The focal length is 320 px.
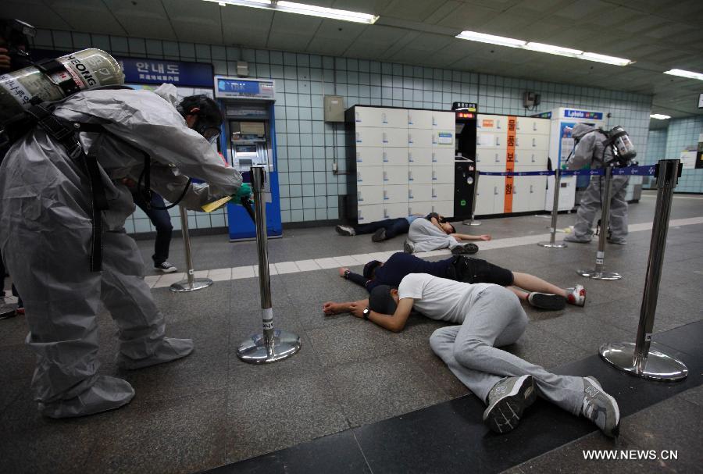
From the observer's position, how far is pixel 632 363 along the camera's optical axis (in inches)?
58.0

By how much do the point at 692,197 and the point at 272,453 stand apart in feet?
48.0

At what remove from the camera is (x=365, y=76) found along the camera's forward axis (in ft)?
18.4

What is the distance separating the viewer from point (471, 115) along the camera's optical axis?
19.7ft

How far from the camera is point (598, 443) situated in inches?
41.4

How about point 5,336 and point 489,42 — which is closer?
point 5,336

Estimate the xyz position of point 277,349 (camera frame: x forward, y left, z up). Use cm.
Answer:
(169, 39, -59)

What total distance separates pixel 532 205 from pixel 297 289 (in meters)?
6.00

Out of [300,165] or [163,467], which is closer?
[163,467]

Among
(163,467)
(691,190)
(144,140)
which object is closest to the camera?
(163,467)

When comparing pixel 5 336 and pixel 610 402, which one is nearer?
pixel 610 402

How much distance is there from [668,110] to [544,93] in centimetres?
689

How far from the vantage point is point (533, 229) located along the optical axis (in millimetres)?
5066

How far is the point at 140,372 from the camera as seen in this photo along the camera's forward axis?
155cm

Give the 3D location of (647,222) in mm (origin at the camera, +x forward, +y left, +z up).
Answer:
(5488, -5060, 241)

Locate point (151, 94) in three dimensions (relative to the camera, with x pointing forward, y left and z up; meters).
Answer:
(1.32, 0.82, 0.59)

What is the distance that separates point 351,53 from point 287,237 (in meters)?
3.17

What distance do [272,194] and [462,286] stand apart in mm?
3508

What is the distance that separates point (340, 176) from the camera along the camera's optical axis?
5.78m

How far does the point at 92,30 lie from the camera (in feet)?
13.8

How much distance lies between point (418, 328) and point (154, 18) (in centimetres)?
471

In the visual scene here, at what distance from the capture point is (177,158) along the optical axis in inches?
49.9

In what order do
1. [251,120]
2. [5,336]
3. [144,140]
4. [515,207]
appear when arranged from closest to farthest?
[144,140] → [5,336] → [251,120] → [515,207]
